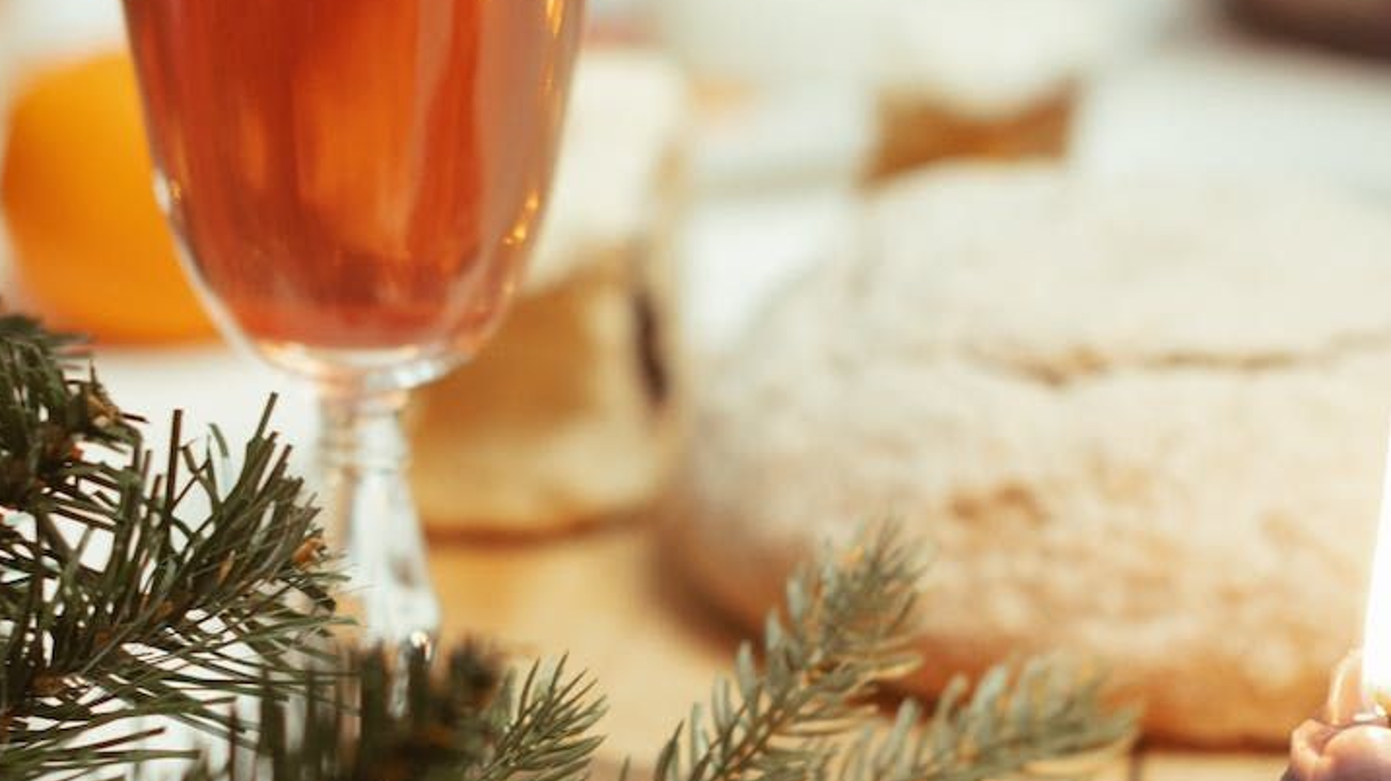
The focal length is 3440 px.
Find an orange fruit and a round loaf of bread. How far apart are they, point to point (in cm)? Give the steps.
Orange fruit: at (90, 206), depth ≈ 89.2 cm
Round loaf of bread: at (1176, 441), depth ≈ 70.4 cm
Difference across the image ≈ 27.3 cm
Depth difference = 89.2 − 70.4 = 18.8 cm
Straight-line distance = √(difference across the image² + depth difference²) = √(27.3² + 18.8²) = 33.1 cm
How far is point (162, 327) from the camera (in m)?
0.93
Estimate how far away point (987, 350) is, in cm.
72.8
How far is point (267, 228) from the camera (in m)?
0.58
